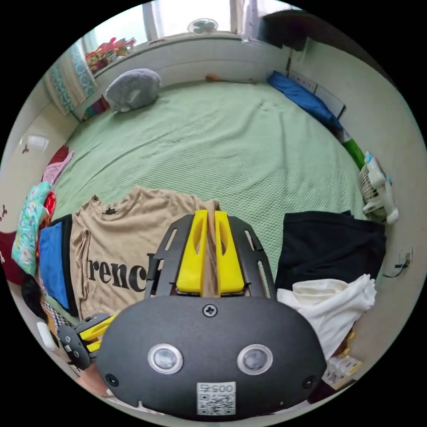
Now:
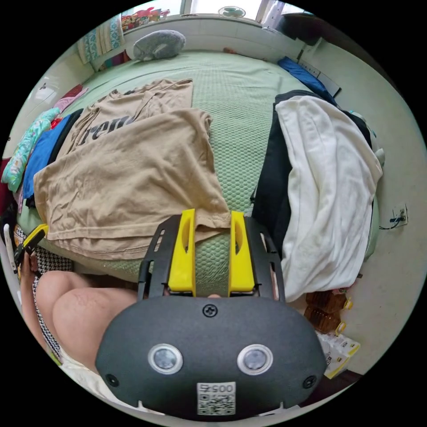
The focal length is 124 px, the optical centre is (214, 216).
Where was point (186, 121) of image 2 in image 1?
hidden
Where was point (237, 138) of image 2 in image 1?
hidden
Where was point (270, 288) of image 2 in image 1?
on the gripper
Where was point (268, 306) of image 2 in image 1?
on the gripper
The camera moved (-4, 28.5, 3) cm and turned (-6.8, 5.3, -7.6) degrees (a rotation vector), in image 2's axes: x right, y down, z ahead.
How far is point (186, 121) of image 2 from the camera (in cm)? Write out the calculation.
Match in image 1: hidden, so can't triangulate
Depth by eye ≈ 15.8 cm
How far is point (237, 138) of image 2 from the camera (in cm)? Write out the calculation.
Match in image 1: hidden, so can't triangulate
Depth by eye ≈ 18.3 cm
